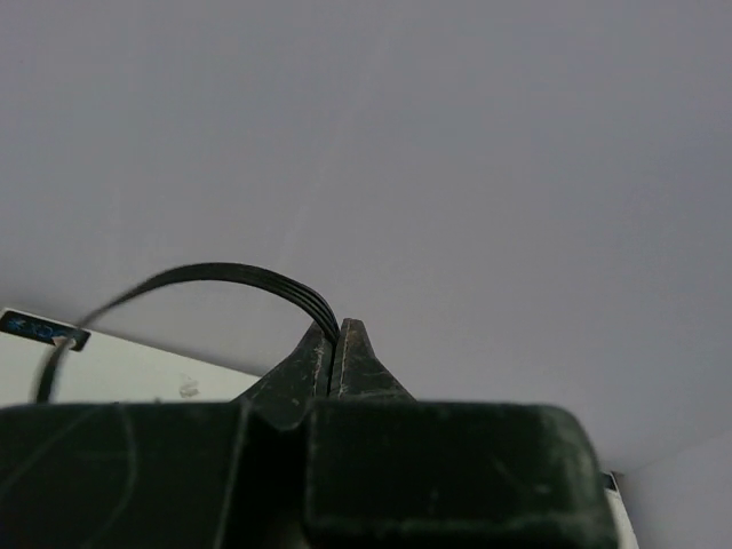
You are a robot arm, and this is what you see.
> Camera distance of point (392, 168)?
A. 44.8 cm
B. 23.9 cm
A
> What's the depth of point (689, 263) in this frame?
A. 52.7 cm
B. 26.8 cm
A
> Check whether the distance from the camera to point (422, 150) is below 69 cm.
A. No
B. Yes
B
> Estimate the camera's range to point (93, 272).
A. 109.9 cm
B. 422.1 cm
C. 56.1 cm
D. 215.4 cm
C
> Depth of point (190, 388) from the viewer?
A. 93.8 cm
B. 64.6 cm
B
